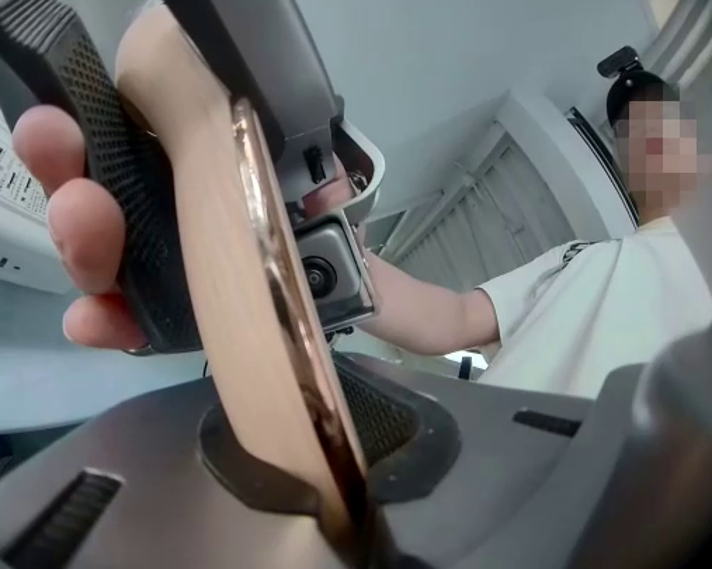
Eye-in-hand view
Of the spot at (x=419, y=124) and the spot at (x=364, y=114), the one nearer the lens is the spot at (x=364, y=114).
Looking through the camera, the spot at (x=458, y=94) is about 0.89 metres away.
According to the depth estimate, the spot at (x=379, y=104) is 0.81 metres from the camera.
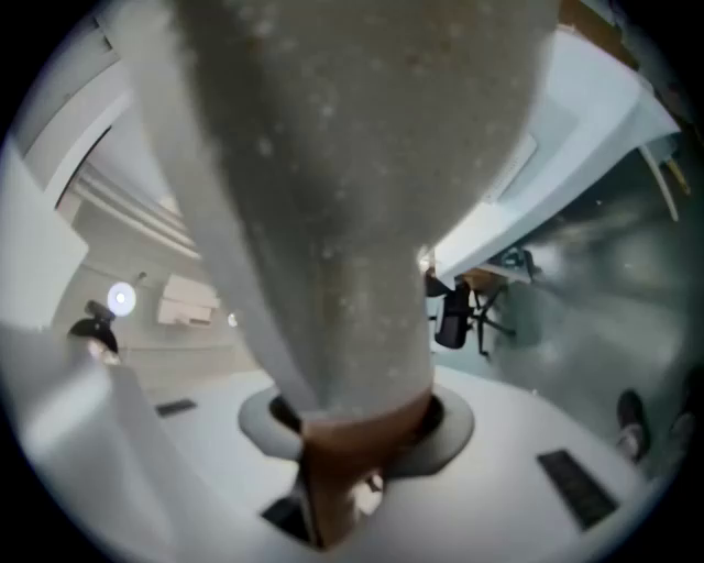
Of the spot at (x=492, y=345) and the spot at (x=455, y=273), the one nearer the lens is the spot at (x=455, y=273).
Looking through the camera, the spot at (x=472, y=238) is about 0.55 metres away.
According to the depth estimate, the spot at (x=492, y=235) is 0.43 metres from the camera.
